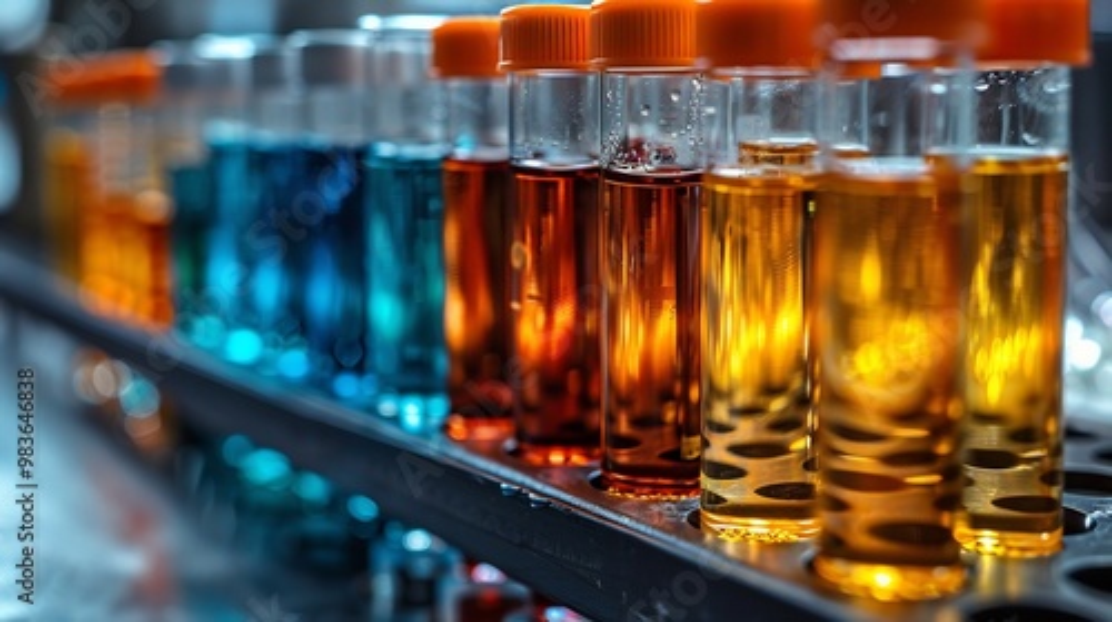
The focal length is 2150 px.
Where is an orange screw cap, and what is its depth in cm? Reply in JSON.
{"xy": [465, 47], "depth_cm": 48.9}
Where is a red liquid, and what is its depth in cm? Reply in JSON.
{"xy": [557, 314], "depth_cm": 46.5}
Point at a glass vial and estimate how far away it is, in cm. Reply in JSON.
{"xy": [477, 227], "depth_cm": 49.9}
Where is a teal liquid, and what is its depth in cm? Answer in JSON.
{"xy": [405, 287], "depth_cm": 52.6}
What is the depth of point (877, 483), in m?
0.38
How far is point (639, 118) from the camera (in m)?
0.43
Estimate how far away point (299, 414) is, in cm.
52.3
